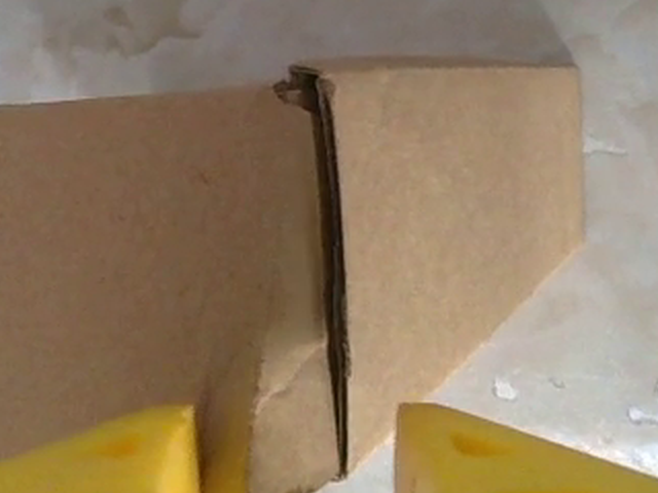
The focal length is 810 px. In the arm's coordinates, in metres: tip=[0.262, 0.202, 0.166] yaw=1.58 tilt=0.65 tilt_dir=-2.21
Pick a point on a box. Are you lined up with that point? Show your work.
Box: at (50, 255)
Spot straight below the gripper: (326, 424)
Gap right in the picture ≈ -0.047 m
Gap up in the picture ≈ 0.016 m
Picture right, in the arm's axes = (cos(yaw), sin(yaw)) = (cos(1.58), sin(1.58)) = (-0.009, 1.000)
Picture up, in the arm's axes = (-sin(yaw), cos(yaw)) = (-1.000, -0.009)
Move = gap right · picture right + gap up · picture up = -0.047 · (-0.009, 1.000) + 0.016 · (-1.000, -0.009) = (-0.016, -0.047) m
New position = tip + move = (0.262, 0.202) + (-0.016, -0.047) = (0.246, 0.155) m
Distance to move = √((-0.016)² + (-0.047)²) = 0.050 m
Lined up (within 0.02 m)? 0.050 ≥ 0.02, so no
